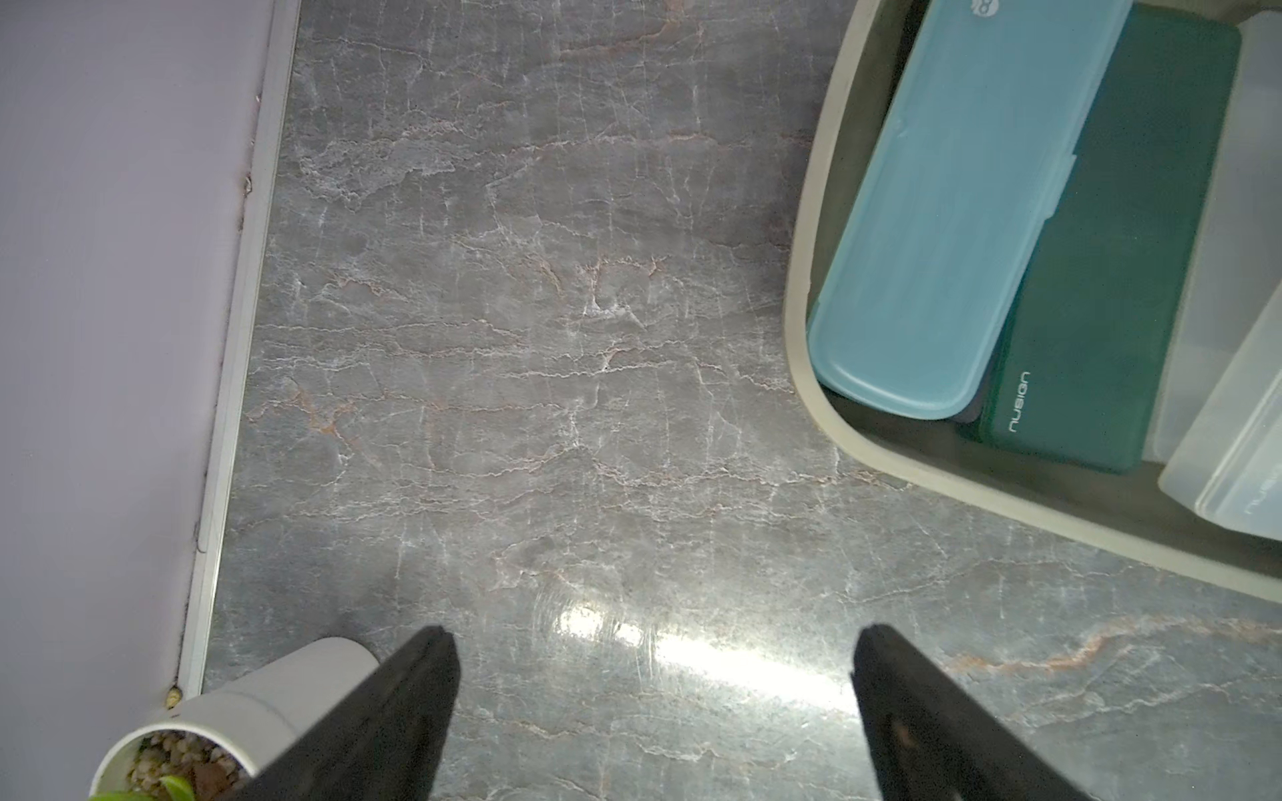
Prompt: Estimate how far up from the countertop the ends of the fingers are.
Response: The tips are 163 millimetres up.

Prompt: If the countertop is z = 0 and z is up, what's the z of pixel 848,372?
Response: Its height is 49 millimetres.

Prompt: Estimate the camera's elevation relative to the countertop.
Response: The camera is at 257 millimetres.

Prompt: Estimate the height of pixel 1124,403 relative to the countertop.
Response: It's 31 millimetres up.

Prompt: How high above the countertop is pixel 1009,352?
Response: Its height is 31 millimetres.

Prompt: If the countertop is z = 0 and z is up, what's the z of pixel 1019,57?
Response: Its height is 50 millimetres.

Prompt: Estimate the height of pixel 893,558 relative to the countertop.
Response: Its height is 0 millimetres.

